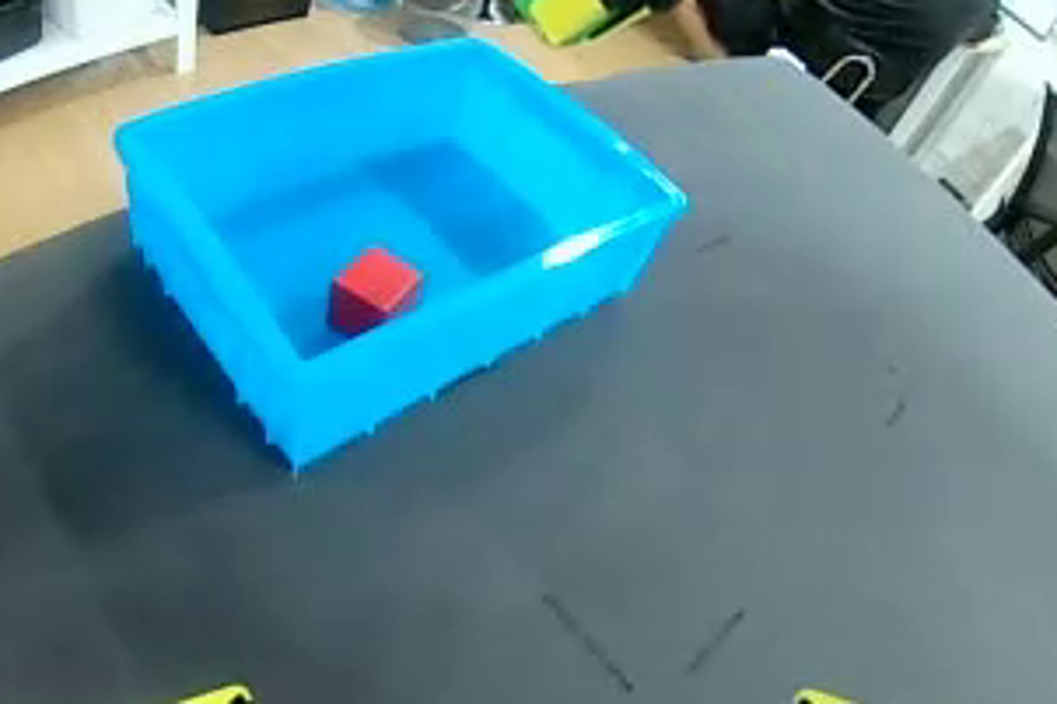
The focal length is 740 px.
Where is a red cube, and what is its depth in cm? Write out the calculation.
Position in the image: (372, 285)
Edge pixels: (335, 328), (401, 261)
Apparent span = √((401 − 335)² + (328 − 261)²) = 94 px
Real span ≈ 4.2 cm
Distance = focal length × real span / apparent span = 740 × 4.2 / 94 = 33.1 cm
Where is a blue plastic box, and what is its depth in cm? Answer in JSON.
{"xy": [435, 155], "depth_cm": 42.3}
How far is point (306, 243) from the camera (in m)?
0.352
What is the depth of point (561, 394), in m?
0.351
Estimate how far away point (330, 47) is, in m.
1.782
